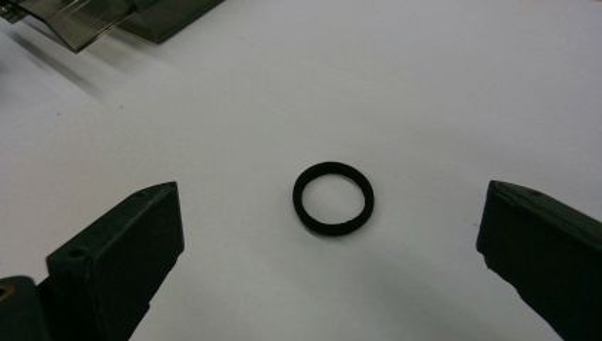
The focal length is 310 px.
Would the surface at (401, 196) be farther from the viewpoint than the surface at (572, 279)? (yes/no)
Yes
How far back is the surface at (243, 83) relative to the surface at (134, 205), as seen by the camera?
7.0 in
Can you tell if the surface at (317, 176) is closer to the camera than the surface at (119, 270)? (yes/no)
No
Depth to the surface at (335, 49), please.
10.3 in
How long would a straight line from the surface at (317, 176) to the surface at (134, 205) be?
4.8 in
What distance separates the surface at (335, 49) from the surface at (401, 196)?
5.9 in
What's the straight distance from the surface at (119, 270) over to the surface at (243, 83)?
8.3 in
